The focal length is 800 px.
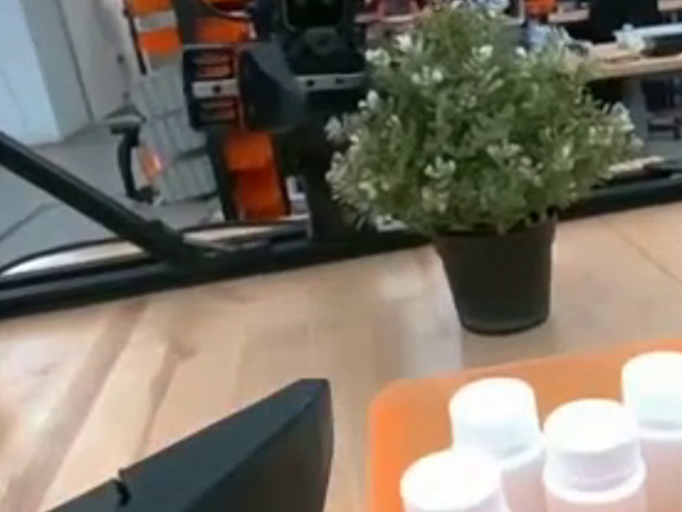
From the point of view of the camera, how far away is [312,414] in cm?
9.8

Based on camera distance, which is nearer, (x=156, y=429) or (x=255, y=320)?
(x=156, y=429)

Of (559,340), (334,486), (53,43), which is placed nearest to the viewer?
(334,486)

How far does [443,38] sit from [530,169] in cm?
9.9

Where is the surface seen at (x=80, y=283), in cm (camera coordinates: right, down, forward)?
(-22.3, 2.5, 75.9)

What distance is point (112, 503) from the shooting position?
75 mm

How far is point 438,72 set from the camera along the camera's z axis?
0.477 metres

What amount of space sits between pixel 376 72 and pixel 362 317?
0.653 ft

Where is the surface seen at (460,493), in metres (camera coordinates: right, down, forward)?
(0.040, 0.079, 0.263)

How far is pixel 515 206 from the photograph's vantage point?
0.475m

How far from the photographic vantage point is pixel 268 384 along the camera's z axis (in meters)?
0.545

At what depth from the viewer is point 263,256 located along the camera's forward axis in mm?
756

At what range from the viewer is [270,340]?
2.003 feet

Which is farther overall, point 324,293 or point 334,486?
point 324,293

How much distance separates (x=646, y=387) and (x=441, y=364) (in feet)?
0.747

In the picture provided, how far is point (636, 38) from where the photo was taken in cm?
248.3

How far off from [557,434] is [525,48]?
283 millimetres

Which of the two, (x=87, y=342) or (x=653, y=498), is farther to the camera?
(x=87, y=342)

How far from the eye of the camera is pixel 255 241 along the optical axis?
2.605ft

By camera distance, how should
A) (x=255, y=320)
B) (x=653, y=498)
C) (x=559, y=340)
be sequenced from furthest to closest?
1. (x=255, y=320)
2. (x=559, y=340)
3. (x=653, y=498)

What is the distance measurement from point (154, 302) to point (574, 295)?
1.194 ft

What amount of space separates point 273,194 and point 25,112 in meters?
3.446

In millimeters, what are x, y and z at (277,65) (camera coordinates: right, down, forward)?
(-39, -128, 560)
